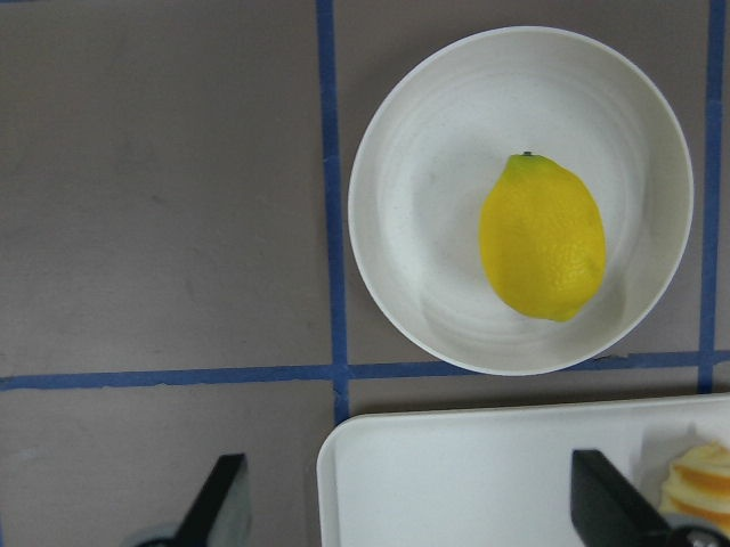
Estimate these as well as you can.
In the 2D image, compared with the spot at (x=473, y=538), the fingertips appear higher.
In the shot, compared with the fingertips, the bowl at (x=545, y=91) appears higher.
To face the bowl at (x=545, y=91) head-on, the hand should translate 9.3cm to the right and 14.7cm up.
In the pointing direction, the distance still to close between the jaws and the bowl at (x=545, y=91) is 17.1cm.
